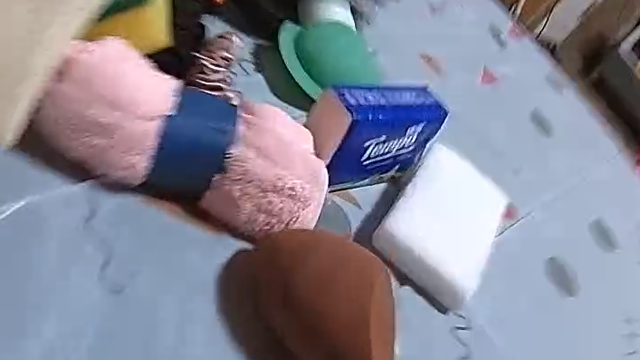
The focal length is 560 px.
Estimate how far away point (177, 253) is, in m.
0.228
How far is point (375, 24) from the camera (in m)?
0.409
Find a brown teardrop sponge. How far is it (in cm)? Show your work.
Pixel: (325, 293)
Edge pixels: (257, 310), (394, 310)
Span in pixels = 394 - 257 = 137 px
Physical span ≈ 5.4 cm
Distance from the camera = focal length × physical span / span in pixels = 560 × 5.4 / 137 = 22.1 cm
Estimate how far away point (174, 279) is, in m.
0.220
